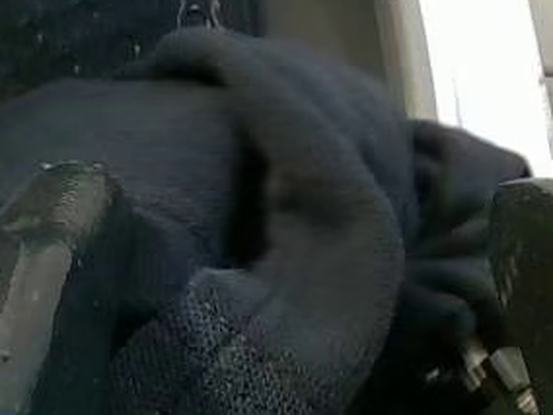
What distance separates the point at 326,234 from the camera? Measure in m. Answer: 0.120 meters.
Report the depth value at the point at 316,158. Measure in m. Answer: 0.126 meters.
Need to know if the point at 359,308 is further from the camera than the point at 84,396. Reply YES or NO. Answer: YES.
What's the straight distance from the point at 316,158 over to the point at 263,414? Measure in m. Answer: 0.041 meters.
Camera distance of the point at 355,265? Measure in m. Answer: 0.118 meters.
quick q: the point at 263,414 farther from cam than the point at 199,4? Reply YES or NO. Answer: NO.
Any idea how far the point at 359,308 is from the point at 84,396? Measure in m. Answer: 0.049 meters.
